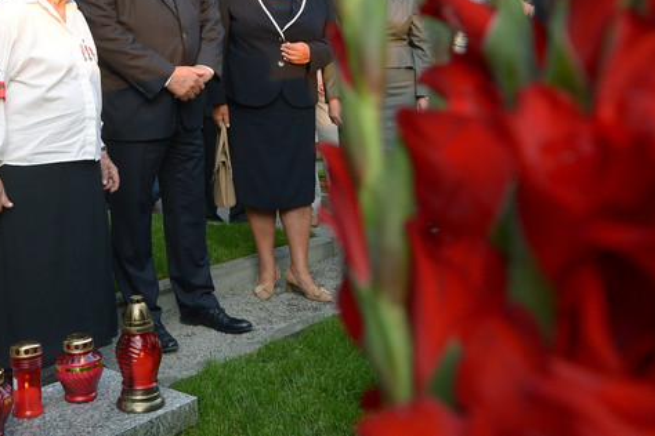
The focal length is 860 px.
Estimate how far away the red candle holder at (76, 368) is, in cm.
365.6
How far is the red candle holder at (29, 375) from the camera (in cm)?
353.3
